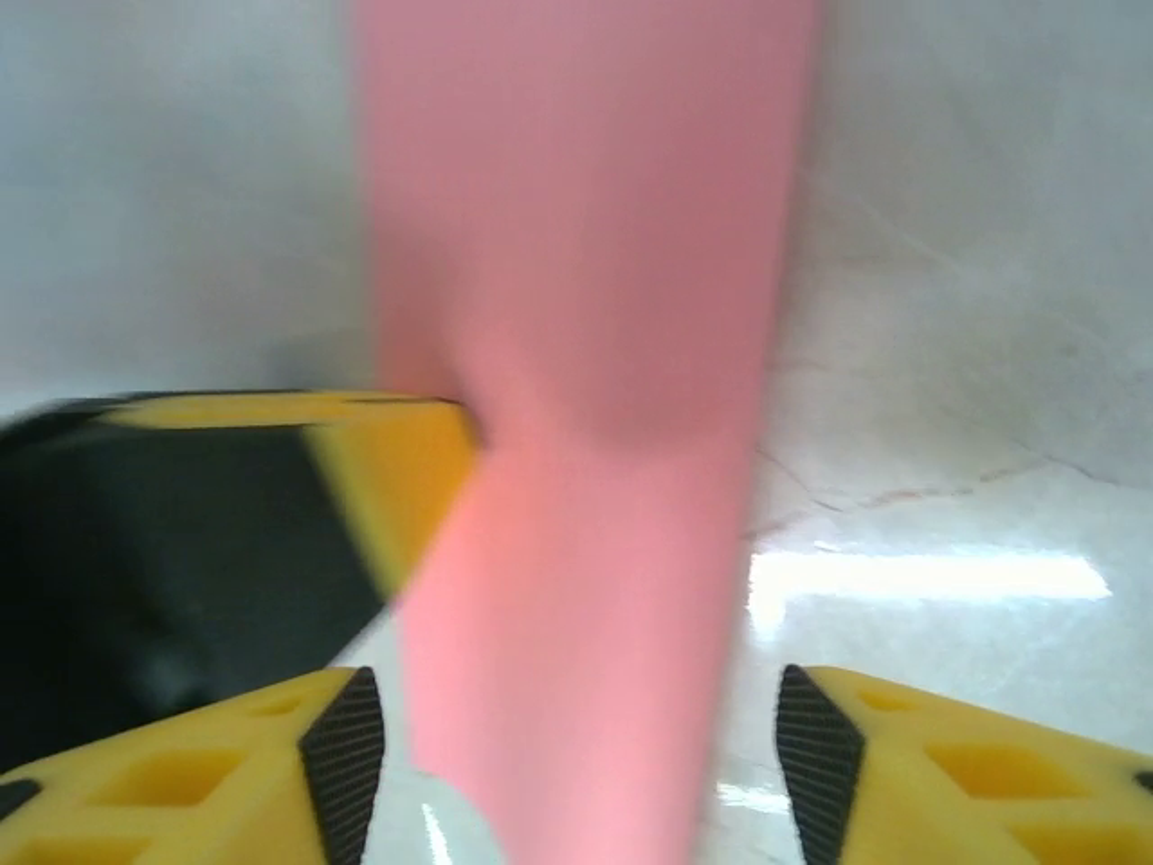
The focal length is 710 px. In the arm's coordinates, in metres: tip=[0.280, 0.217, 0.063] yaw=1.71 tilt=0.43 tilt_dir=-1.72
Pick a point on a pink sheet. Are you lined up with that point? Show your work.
Pink sheet: pixel (579, 161)
Going straight down, the gripper lands at: (692, 522)
Gap right in the picture ≈ -0.023 m
Gap up in the picture ≈ 0.068 m
Picture right, in the arm's axes = (cos(yaw), sin(yaw)) = (cos(1.71), sin(1.71)) = (-0.139, 0.990)
Picture up, in the arm's axes = (-sin(yaw), cos(yaw)) = (-0.990, -0.139)
Move = gap right * picture right + gap up * picture up = -0.023 * (-0.139, 0.990) + 0.068 * (-0.990, -0.139) = (-0.064, -0.032) m
Target = tip + move = (0.280, 0.217) + (-0.064, -0.032) = (0.216, 0.185) m
Length of the move = sqrt((-0.064)^2 + (-0.032)^2) = 0.072 m
Lined up (within 0.02 m)? 0.072 >= 0.02, so no
